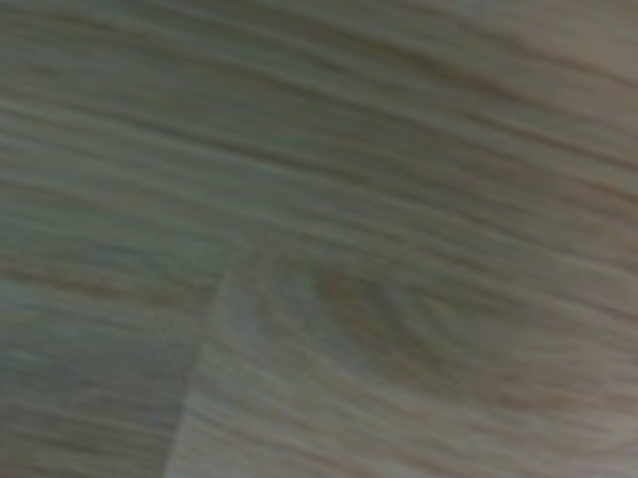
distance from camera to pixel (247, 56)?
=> 21.2 centimeters
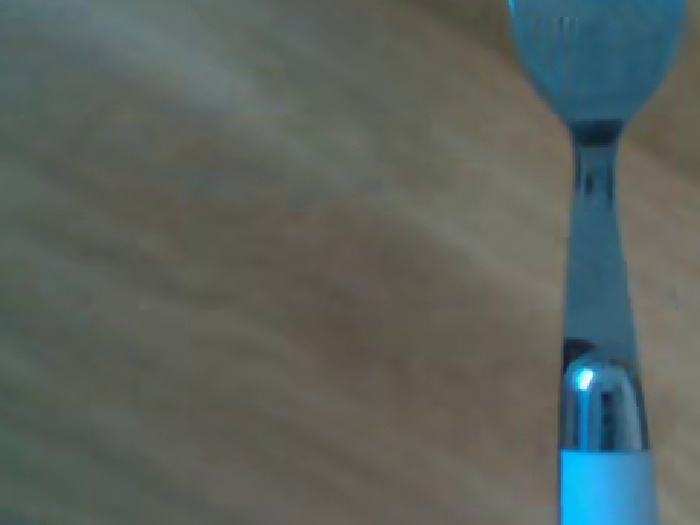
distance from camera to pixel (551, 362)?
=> 23.5 centimeters
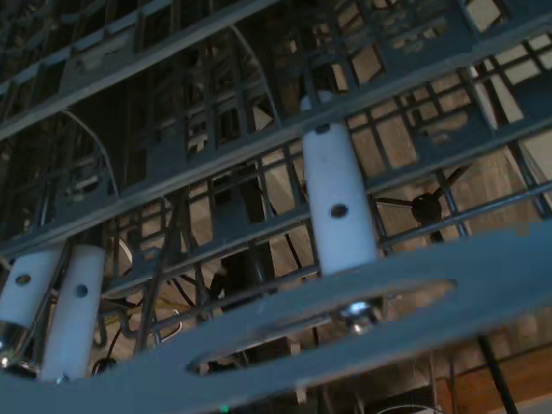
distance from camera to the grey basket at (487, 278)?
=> 10.2 centimeters
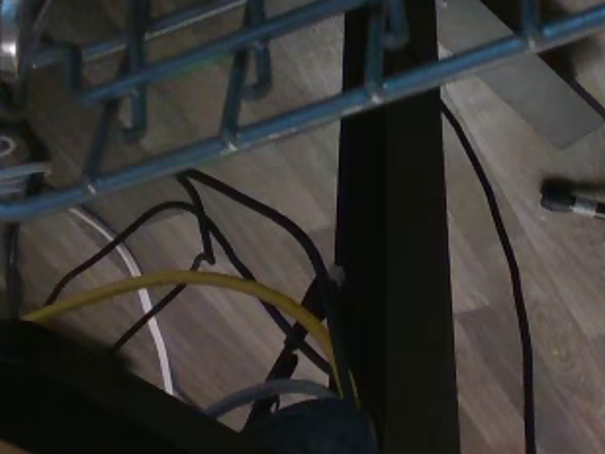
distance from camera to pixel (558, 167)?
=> 137.1 centimeters
